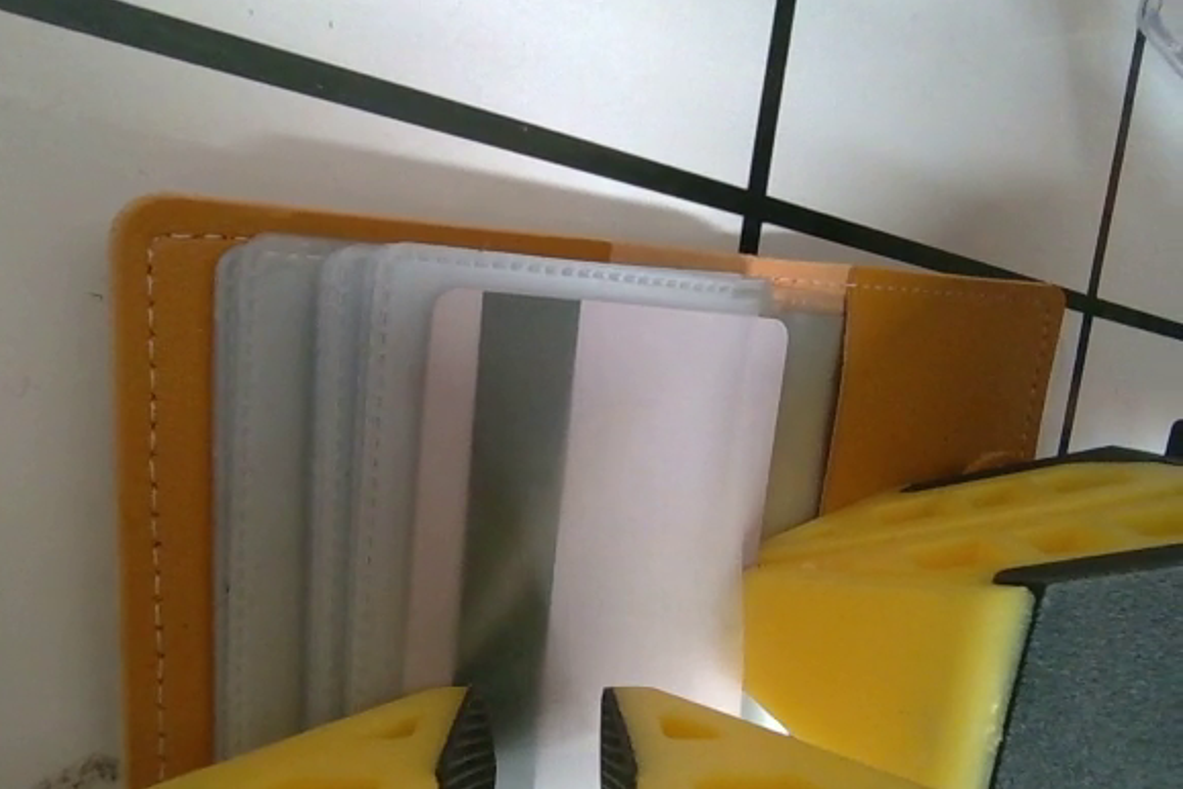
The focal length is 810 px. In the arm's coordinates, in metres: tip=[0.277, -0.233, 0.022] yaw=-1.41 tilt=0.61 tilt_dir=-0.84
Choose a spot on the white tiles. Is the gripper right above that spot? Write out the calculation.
White tiles: pixel (389, 19)
Where the gripper would land: (522, 711)
Gap right in the picture ~ -0.009 m
Gap up in the picture ~ 0.081 m
Picture right, in the arm's axes = (cos(yaw), sin(yaw)) = (cos(-1.41), sin(-1.41)) = (0.160, -0.987)
Picture up, in the arm's axes = (-sin(yaw), cos(yaw)) = (0.987, 0.160)
Move = gap right * picture right + gap up * picture up = -0.009 * (0.160, -0.987) + 0.081 * (0.987, 0.160) = (0.079, 0.022) m
Goal = tip + move = (0.277, -0.233) + (0.079, 0.022) = (0.356, -0.211) m
Length of the move = sqrt(0.079**2 + 0.022**2) = 0.082 m
Lined up (within 0.02 m)? 0.082 >= 0.02, so no
